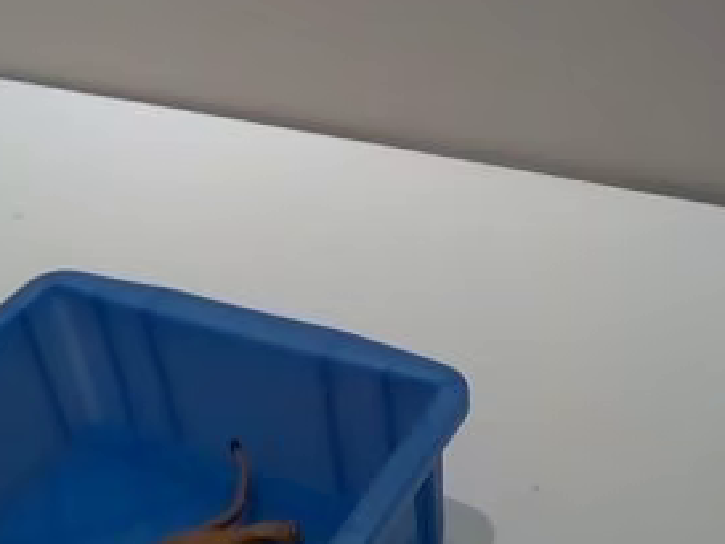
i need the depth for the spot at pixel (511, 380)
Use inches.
Close to 17.0 inches.
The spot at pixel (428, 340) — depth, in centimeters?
Somewhere near 45.7 centimeters.
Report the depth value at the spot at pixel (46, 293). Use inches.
It's about 15.3 inches away.
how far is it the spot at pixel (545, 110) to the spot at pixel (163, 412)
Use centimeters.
Close to 26.6 centimeters.
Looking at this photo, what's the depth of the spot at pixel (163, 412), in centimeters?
Maybe 40.1 centimeters.
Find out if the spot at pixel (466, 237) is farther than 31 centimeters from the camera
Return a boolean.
True
